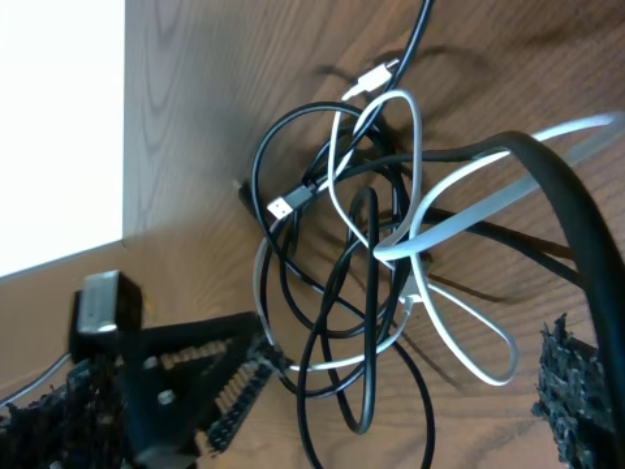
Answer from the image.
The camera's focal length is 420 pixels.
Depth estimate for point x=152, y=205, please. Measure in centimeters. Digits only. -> 68
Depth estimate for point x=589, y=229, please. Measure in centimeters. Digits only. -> 6
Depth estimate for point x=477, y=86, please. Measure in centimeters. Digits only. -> 17
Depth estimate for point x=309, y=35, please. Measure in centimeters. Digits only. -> 25
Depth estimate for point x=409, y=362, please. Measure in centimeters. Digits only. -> 26
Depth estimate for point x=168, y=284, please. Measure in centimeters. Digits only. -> 77
